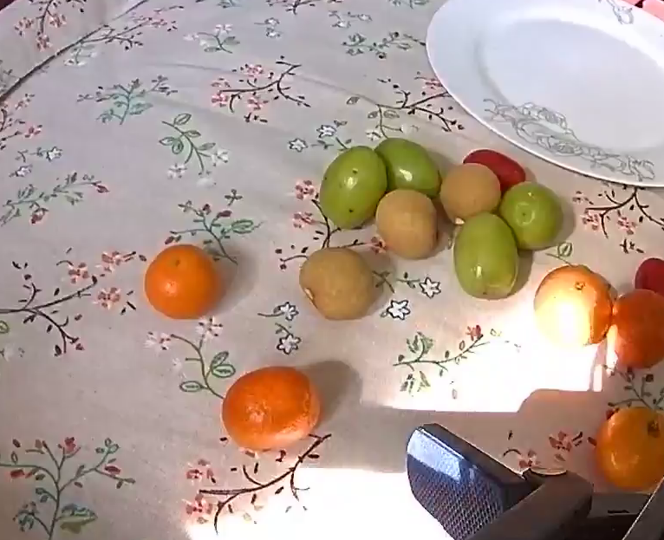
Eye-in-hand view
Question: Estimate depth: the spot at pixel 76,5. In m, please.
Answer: 0.377 m.

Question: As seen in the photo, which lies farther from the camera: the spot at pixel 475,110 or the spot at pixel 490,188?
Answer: The spot at pixel 475,110.

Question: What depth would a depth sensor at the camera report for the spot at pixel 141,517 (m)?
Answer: 0.206 m.

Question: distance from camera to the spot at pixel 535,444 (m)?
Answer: 0.232 m.

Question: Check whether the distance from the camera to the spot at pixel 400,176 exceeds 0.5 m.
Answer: No.

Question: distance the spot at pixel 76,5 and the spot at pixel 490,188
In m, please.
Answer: 0.289 m.

